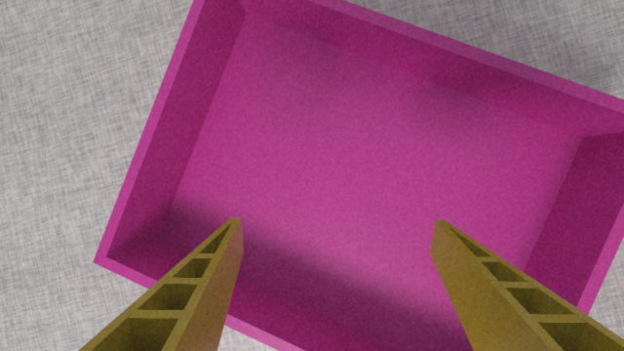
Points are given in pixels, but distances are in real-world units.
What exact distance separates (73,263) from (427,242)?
21.9cm

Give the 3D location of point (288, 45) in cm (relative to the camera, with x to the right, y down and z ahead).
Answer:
(-1.4, -7.6, 20.1)

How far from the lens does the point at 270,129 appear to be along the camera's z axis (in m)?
0.202

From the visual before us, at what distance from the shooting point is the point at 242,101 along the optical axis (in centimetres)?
20.4

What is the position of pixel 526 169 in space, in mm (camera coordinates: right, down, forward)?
(117, -3, 186)

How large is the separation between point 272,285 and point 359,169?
3.34 inches

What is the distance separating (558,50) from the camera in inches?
7.38

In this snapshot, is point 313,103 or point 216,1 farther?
point 313,103

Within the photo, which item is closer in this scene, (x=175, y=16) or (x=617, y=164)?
(x=617, y=164)

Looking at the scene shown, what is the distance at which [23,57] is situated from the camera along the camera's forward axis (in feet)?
0.730

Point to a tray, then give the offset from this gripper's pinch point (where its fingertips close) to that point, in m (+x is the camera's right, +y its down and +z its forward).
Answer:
[364,173], offset (0.021, -0.022, 0.079)

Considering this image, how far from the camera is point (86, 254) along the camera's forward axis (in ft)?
0.715

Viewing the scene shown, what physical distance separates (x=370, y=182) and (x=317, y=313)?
0.266 feet

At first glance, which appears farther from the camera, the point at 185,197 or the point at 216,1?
the point at 185,197

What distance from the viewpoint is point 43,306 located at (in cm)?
22.1

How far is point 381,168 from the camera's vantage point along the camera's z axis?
195mm

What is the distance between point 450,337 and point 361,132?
12.5cm

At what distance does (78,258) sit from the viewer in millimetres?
219
